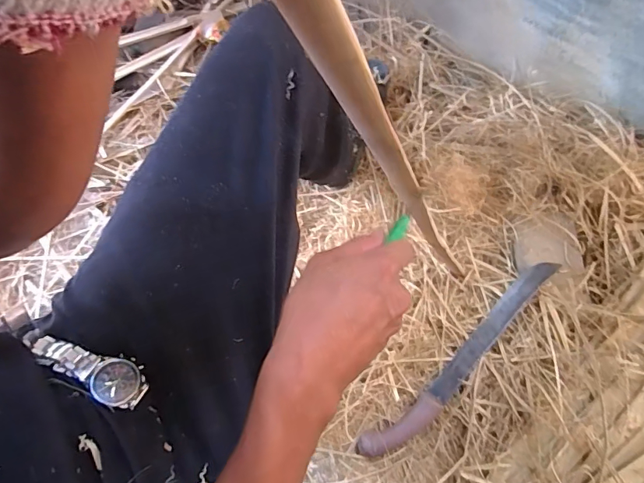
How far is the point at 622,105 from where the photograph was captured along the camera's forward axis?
761mm

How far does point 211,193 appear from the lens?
353mm

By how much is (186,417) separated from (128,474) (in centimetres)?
5.9

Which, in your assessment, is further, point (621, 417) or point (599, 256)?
point (599, 256)

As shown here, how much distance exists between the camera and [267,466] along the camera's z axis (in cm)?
23.0

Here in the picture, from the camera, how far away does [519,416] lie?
0.64 metres

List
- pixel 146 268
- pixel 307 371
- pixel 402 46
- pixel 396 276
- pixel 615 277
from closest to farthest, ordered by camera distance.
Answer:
pixel 307 371 < pixel 396 276 < pixel 146 268 < pixel 615 277 < pixel 402 46

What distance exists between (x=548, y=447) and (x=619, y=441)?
0.282 ft

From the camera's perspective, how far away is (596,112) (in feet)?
2.57

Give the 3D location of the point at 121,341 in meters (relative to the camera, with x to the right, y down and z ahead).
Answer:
(-0.168, 0.083, 0.370)

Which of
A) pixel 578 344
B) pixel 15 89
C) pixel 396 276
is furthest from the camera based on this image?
pixel 578 344

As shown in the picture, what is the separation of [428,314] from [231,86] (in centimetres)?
48.5

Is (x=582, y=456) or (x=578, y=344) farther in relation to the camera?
(x=578, y=344)

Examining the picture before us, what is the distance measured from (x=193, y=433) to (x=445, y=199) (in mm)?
558

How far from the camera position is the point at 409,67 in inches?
35.51

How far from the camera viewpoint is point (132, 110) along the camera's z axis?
90.2 centimetres

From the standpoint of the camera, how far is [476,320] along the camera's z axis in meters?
0.70

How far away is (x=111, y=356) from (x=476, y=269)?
1.878 feet

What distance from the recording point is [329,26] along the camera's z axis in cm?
17.0

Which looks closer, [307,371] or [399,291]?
[307,371]

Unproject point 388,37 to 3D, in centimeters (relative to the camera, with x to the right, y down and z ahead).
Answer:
(14.2, -43.1, 92.8)

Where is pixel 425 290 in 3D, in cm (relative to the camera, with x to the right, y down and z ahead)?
(17.0, 7.9, 71.6)

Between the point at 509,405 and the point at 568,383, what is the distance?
88 millimetres
